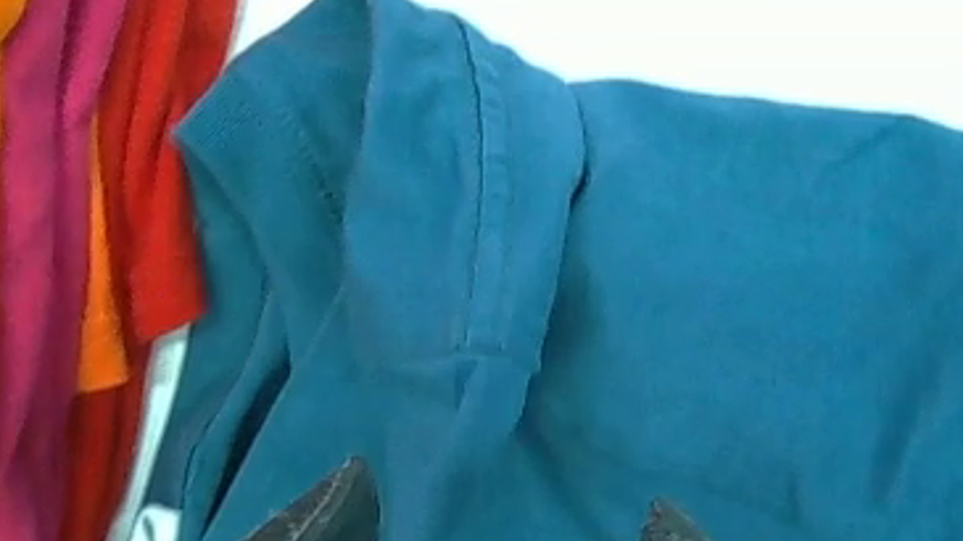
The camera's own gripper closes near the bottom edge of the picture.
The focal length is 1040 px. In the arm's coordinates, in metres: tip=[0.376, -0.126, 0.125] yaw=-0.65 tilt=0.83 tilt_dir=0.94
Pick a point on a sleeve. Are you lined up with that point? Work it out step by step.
Sleeve: at (447, 199)
Going straight down, the gripper lands at: (513, 459)
Error right in the image ≈ -0.012 m
Error up in the image ≈ 0.055 m
Image right, in the arm's axes = (cos(yaw), sin(yaw)) = (cos(-0.65), sin(-0.65)) = (0.796, -0.605)
Image up, in the arm's axes = (-sin(yaw), cos(yaw)) = (0.605, 0.796)
Move = error right × image right + error up × image up = -0.012 × (0.796, -0.605) + 0.055 × (0.605, 0.796) = (0.024, 0.051) m
Target = tip + move = (0.376, -0.126) + (0.024, 0.051) = (0.400, -0.075) m
Length of the move = √(0.024² + 0.051²) = 0.056 m
Lined up (within 0.02 m)? 0.056 ≥ 0.02, so no
